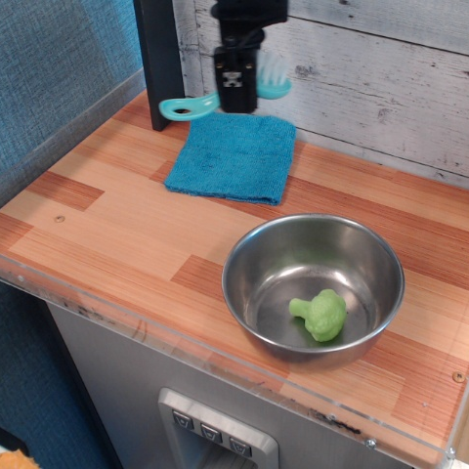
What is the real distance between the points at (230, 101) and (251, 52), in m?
0.05
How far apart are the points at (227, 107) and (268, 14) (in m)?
0.07
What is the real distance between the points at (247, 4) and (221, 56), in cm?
3.7
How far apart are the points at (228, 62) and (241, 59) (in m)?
0.009
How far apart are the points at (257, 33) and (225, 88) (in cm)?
5.7
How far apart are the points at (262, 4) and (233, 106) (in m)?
0.07
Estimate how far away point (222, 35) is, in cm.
37.4
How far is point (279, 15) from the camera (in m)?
0.39
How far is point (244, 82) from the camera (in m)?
0.41
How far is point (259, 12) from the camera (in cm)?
38.9
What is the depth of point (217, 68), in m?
0.39
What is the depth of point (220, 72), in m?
0.40
